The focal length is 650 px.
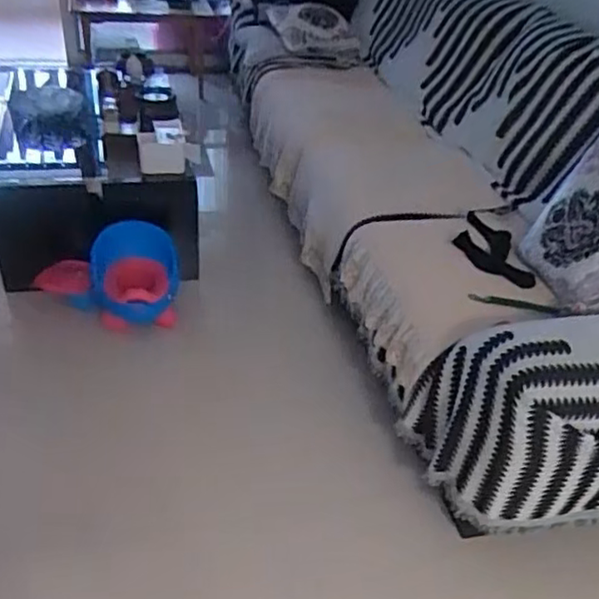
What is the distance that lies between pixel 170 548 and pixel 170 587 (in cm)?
13.3

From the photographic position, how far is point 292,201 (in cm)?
256.9

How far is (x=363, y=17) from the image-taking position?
108.16 inches

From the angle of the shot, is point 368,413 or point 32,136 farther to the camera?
point 32,136

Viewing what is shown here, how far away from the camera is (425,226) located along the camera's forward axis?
192.7 cm

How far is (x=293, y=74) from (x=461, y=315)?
1.535 metres

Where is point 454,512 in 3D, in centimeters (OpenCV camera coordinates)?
(37.2, 51.2, 153.2)

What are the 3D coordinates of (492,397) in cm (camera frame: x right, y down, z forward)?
(40.9, 20.9, 137.5)

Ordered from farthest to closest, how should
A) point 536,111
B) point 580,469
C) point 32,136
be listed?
point 32,136 > point 536,111 > point 580,469

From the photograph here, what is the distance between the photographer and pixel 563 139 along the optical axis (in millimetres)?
2023

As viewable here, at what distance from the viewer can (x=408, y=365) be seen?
1.723 meters

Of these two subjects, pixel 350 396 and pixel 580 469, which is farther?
pixel 350 396

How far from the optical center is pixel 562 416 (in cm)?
131.6

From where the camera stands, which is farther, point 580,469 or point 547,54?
point 547,54

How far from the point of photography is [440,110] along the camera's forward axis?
2.530 metres

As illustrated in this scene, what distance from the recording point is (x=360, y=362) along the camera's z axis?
2.012 metres

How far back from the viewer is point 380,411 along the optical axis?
1.967m

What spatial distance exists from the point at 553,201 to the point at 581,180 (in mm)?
118

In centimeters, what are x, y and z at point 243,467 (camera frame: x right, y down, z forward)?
(-20.6, 61.8, 234.8)

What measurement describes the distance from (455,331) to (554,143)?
773mm

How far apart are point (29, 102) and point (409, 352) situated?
5.585ft

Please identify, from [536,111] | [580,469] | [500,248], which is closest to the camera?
[580,469]

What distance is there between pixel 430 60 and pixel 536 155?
2.272 feet
